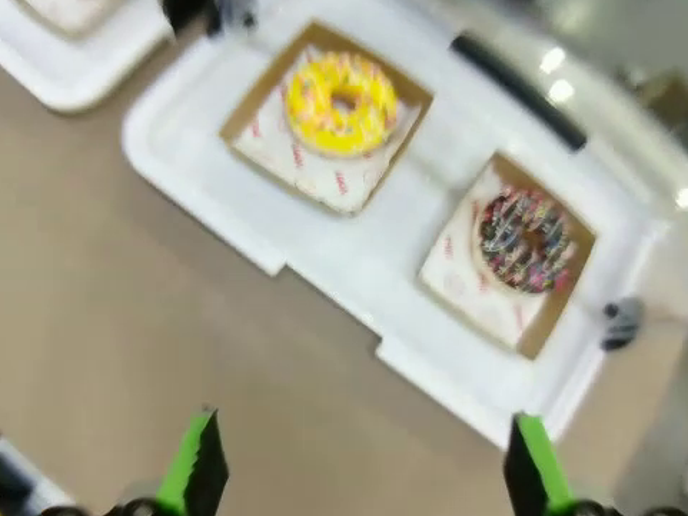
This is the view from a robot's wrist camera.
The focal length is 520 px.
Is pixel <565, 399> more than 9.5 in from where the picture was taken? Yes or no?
yes
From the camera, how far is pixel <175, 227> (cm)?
roughly 41.2 cm
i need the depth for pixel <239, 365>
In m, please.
roughly 0.405 m
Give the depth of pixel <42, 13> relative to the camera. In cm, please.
roughly 40.9 cm
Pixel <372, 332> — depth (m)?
roughly 0.429 m
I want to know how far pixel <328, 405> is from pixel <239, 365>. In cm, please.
roughly 8.0 cm
